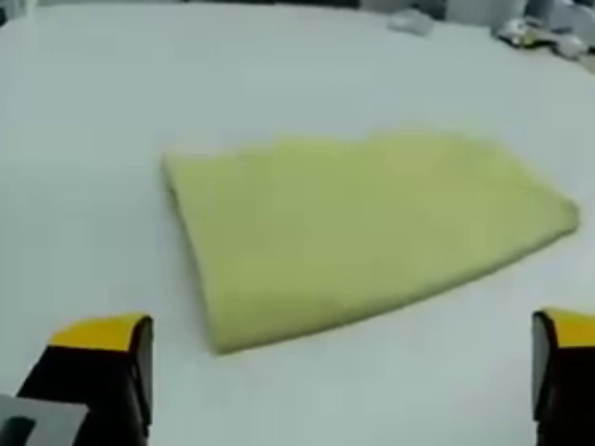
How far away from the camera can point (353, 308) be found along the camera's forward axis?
27.2 cm

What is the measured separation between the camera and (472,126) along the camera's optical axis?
0.545 m

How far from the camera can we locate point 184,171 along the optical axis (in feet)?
1.185

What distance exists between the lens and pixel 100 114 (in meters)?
0.433

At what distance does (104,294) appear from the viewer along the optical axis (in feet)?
0.827

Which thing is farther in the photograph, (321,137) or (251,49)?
(251,49)

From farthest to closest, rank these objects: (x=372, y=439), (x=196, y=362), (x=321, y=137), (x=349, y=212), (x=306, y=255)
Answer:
1. (x=321, y=137)
2. (x=349, y=212)
3. (x=306, y=255)
4. (x=196, y=362)
5. (x=372, y=439)

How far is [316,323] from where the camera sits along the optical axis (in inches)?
10.21

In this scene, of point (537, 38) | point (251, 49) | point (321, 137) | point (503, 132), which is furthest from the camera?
point (537, 38)

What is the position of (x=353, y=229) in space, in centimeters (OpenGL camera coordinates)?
(4.5, -0.6, -33.6)

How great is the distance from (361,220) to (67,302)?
0.237 metres

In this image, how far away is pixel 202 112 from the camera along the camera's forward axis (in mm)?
472

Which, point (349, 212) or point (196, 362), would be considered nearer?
point (196, 362)

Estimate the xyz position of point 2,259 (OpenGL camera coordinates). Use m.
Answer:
(-0.217, -0.040, -0.251)

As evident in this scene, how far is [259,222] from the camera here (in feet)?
1.076

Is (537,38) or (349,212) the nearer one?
(349,212)

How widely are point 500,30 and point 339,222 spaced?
1287 mm

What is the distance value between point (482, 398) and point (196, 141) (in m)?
0.346

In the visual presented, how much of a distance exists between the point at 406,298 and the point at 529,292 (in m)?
0.106

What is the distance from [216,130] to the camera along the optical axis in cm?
44.0

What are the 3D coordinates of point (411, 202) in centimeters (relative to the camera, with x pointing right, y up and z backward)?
(10.5, 1.7, -37.5)

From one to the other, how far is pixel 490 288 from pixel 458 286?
0.083 ft

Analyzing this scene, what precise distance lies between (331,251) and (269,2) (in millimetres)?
2603
